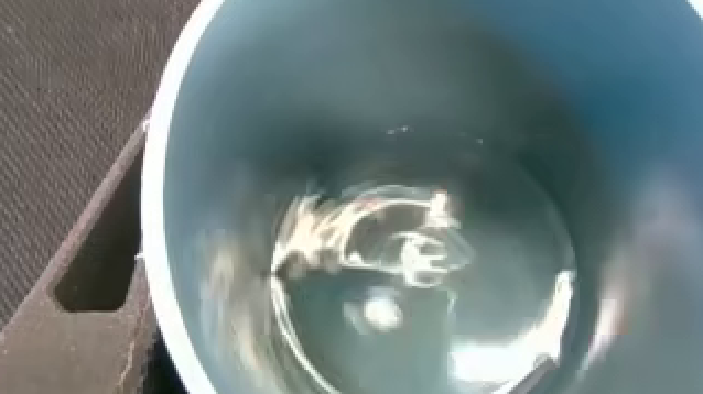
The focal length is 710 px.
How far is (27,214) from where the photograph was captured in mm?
180

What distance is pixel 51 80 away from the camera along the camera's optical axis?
0.624ft

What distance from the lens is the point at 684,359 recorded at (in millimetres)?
89

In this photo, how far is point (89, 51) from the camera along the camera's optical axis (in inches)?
7.58

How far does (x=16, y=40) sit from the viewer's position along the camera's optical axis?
0.634ft

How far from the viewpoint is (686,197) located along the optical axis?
9.5cm

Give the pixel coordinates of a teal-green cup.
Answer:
(468, 177)

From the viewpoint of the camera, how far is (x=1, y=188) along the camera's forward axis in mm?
182

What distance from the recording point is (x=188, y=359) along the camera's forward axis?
73 mm

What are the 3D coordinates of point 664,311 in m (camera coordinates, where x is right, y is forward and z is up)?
(0.043, 0.099, -0.016)
